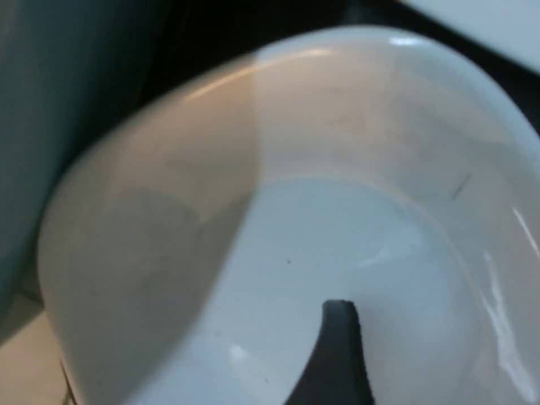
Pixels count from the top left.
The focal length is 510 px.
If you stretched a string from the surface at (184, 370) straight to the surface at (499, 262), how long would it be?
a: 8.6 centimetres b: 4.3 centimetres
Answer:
a
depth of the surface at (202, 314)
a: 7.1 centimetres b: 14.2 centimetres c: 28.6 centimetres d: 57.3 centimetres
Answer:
b
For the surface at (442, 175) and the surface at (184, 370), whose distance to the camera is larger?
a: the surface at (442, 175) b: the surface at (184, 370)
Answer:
b
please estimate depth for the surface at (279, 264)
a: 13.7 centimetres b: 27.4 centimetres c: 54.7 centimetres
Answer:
a
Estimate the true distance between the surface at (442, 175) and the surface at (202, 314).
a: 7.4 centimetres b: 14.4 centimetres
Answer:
a
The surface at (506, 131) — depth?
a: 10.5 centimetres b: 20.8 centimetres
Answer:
a
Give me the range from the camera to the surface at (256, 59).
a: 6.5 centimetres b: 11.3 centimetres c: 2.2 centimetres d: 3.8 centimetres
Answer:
b
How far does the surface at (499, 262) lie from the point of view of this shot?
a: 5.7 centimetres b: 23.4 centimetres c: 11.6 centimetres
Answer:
c
